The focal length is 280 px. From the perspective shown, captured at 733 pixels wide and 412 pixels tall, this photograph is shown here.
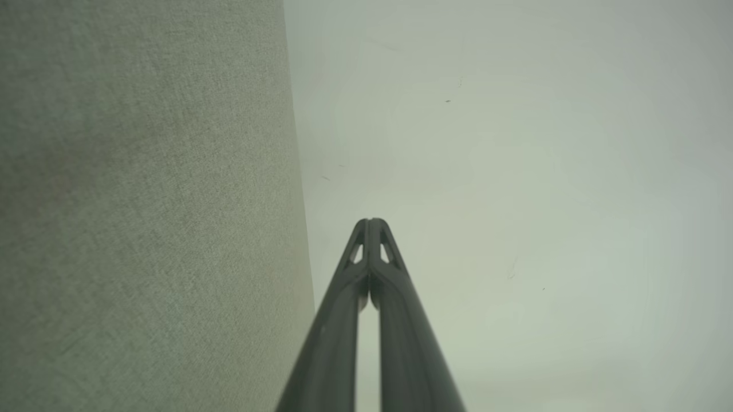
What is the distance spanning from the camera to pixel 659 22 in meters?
0.389

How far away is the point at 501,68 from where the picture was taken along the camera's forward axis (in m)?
0.471

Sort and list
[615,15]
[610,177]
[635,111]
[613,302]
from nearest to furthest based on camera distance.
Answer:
1. [615,15]
2. [635,111]
3. [610,177]
4. [613,302]

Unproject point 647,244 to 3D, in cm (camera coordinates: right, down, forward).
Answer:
(59.6, 9.4, 54.9)

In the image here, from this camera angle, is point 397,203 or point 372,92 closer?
point 372,92

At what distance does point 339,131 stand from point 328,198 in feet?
0.509

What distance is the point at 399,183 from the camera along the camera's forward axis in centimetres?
57.5

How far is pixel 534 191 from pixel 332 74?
1.475 feet

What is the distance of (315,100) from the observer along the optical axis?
0.535 m

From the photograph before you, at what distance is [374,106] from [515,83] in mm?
251

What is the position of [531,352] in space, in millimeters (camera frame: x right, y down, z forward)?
(440, 400, 705)

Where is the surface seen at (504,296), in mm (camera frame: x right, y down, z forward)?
(336, 231, 650)

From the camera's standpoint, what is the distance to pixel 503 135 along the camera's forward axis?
1.688 ft

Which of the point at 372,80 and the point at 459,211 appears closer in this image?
the point at 372,80

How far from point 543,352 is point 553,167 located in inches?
19.96

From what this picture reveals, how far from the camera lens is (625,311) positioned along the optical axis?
0.625 metres

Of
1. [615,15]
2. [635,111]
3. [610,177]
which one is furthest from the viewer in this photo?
[610,177]

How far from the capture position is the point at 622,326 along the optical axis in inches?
25.36

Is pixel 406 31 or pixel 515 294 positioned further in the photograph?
pixel 515 294

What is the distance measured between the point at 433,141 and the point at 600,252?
1.416 ft

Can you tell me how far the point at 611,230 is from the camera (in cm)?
54.6

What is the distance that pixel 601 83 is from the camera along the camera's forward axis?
441mm

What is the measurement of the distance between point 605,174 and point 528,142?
15.9 centimetres
